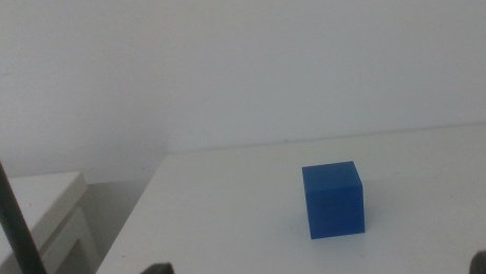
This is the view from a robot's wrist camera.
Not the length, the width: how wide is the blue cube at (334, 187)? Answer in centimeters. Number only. 4.9
